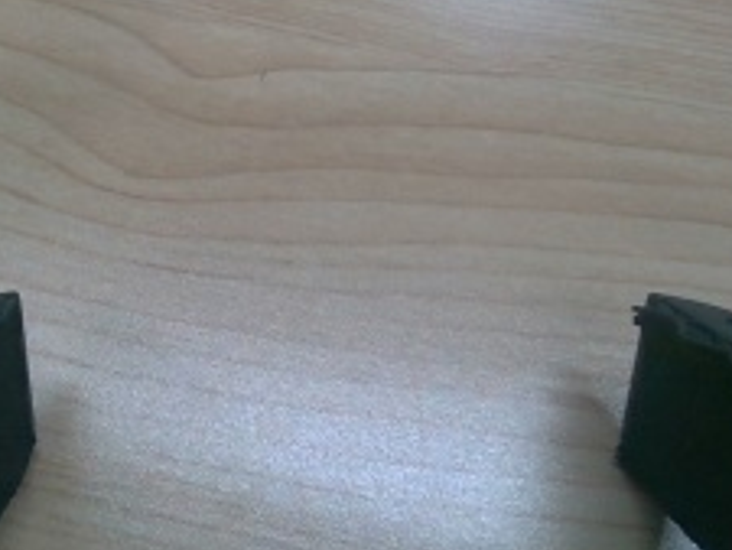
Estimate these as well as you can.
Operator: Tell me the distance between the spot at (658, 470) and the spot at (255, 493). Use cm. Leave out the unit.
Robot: 5.2
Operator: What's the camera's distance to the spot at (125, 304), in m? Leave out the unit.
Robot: 0.109
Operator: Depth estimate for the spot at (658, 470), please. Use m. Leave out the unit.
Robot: 0.093
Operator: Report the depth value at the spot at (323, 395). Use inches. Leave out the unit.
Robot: 4.2
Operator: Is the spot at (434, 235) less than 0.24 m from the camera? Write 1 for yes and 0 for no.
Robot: 1
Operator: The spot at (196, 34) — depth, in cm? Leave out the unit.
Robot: 13.7
